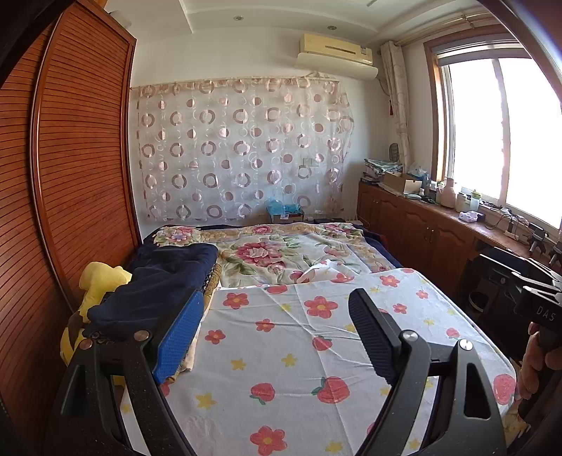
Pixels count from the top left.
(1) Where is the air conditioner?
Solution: It is mounted high on the wall, above the patterned curtain.
(2) Determine whether the spot at (228, 358) is positioned farther from the camera than the spot at (370, 120). Answer yes or no.
Solution: No
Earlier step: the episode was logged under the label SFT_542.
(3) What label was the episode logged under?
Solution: SFT_542
(4) When you look at this picture and think about how far things are from the camera, which would you say is nearer, the white cloth at (299, 351) or the floral blanket at (274, 253)? Tell me briefly.
Solution: The closer one is the white cloth.
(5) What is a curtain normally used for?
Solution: A curtain is normally used to block light and give privacy at a window.
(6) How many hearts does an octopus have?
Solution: An octopus has three hearts.
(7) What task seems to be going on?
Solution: Someone seems to be using hand-held grippers to spread or straighten a sheet on a bed.
(8) How far does the spot at (270, 241) lie from the point of view of this shot? (in millimeters) A rough figure will do. Tell me briefly.
Solution: Its depth is about 1272 millimetres.
